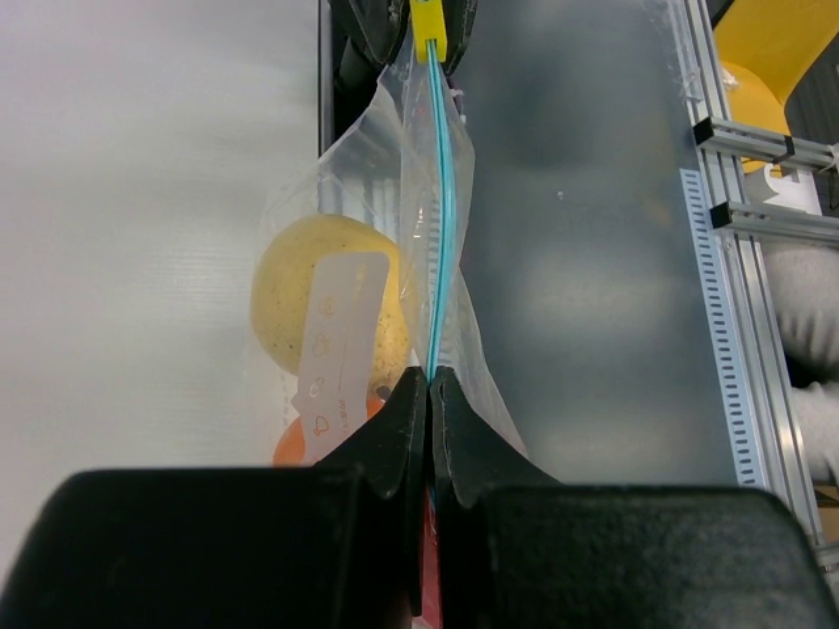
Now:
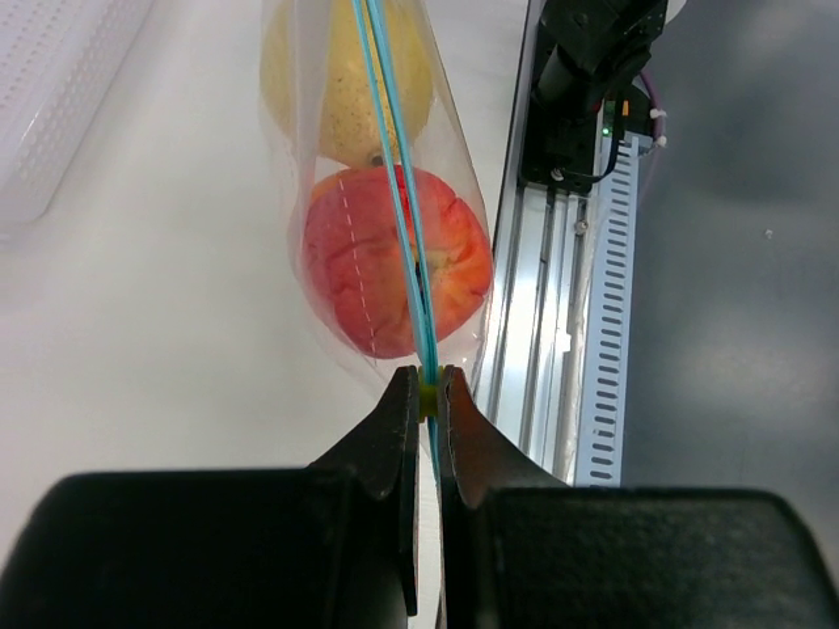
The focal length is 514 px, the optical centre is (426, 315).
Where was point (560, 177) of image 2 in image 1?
[374, 164]
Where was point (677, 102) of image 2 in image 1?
[472, 82]
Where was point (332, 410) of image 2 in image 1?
[182, 431]
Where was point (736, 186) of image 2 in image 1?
[530, 155]
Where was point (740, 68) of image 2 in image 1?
[521, 46]
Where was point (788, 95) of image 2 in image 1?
[563, 68]
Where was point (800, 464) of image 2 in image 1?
[605, 386]
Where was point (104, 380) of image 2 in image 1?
out of view
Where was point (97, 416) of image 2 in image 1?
out of view
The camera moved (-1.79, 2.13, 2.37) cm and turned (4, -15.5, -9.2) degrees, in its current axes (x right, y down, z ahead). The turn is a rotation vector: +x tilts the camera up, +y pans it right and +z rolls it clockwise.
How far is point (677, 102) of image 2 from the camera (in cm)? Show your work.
In image 1: (472, 82)
Lens distortion: small
Corrected for the turn = (472, 82) rotated by (-4, 15.5, 9.2) degrees = (652, 131)
Disparity in y = 131 - 102 = 29 px
Pixels from centre = 131 - 315 = -184 px
Depth = (focal length × move down - pixels from centre × move ahead) / disparity = (514 × 2.13 - (-184) × 2.37) / 29 = (1094.82 - (-436.08)) / 29 = 1530.9 / 29 = 52.8 cm
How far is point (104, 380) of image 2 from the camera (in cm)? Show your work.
In image 1: out of view, so can't triangulate
Depth by eye ≈ 37.4 cm
